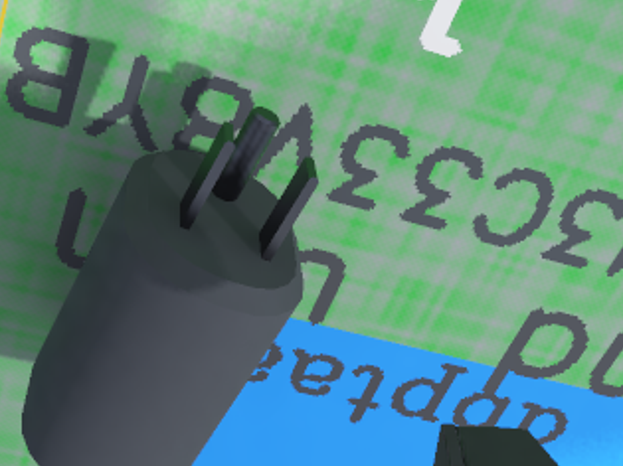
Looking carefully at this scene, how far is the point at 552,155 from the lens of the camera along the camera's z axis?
0.526 feet

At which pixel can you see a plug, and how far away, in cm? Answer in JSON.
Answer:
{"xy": [167, 318], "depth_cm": 12.5}

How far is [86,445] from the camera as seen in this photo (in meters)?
0.137

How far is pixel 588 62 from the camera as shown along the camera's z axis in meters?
0.151

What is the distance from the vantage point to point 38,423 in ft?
0.465

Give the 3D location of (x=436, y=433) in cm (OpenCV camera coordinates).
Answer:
(2.5, 4.1, 19.5)

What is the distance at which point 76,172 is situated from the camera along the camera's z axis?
153mm

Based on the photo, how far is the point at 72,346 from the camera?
0.135m

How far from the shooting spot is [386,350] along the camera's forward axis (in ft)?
0.595

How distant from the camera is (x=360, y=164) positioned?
15.8 centimetres
